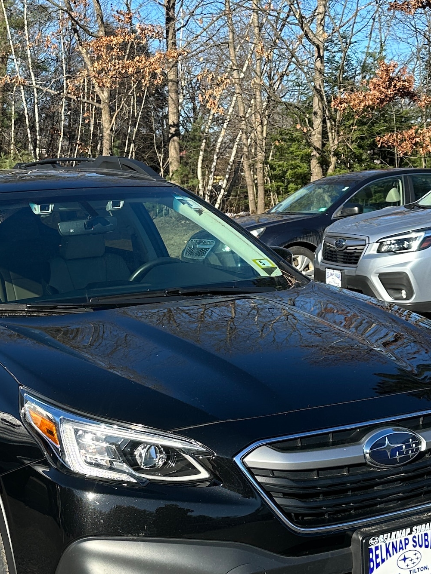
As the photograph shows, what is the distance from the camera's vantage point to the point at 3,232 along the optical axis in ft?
14.8

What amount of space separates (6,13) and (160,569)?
98.3ft

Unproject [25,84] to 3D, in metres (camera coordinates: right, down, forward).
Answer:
(-5.40, -5.77, 29.74)

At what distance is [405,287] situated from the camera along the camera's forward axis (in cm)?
1009

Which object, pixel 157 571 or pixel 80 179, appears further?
pixel 80 179

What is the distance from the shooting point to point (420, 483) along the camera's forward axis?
3.27 metres

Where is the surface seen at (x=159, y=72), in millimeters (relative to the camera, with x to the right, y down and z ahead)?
(-1351, -5195, 25573)

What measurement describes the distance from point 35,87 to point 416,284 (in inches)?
826

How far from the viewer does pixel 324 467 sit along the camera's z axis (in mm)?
3131

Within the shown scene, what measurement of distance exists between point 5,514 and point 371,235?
772 cm

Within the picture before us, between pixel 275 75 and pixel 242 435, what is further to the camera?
pixel 275 75

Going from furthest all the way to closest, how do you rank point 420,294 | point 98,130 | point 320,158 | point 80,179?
1. point 98,130
2. point 320,158
3. point 420,294
4. point 80,179

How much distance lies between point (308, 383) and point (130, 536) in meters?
0.77

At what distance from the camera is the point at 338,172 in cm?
2391

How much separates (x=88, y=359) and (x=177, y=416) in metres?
0.50

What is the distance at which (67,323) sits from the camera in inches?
155

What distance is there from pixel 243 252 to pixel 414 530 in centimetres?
201

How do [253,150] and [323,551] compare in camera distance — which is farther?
[253,150]

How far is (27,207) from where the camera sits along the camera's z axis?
4706mm

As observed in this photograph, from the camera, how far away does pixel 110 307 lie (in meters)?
4.17

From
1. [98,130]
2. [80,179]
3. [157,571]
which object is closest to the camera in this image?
[157,571]

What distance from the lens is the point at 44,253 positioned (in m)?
4.51

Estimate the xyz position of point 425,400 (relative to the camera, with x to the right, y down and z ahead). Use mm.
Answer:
(651, 352, 3391)
